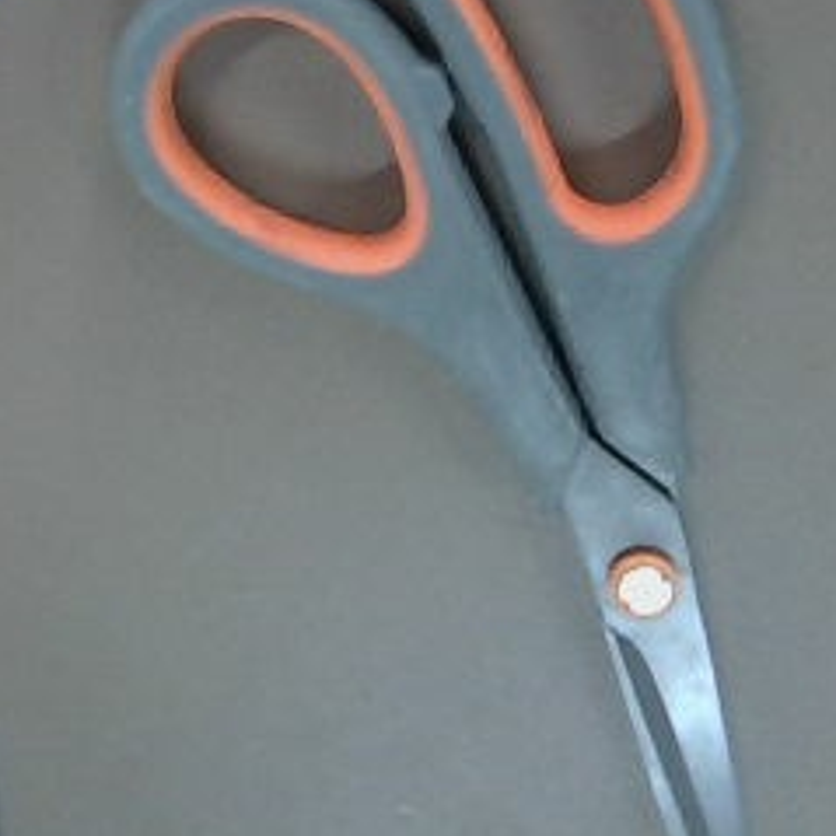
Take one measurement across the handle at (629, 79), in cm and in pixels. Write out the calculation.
Physical size ≈ 3.3 cm
Opposite edges: (491, 144), (722, 37)
Size in pixels = √((722 − 491)² + (144 − 37)²) = 255 px
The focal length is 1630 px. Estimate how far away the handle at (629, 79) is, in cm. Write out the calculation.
Depth = focal length × physical size / size in pixels = 1630 × 3.3 / 255 = 21.1 cm
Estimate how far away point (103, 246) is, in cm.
23.2
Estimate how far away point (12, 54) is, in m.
0.223
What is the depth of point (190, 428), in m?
0.241
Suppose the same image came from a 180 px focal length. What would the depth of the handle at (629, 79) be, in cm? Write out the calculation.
Depth = focal length × physical size / size in pixels = 180 × 3.3 / 255 = 2.3 cm
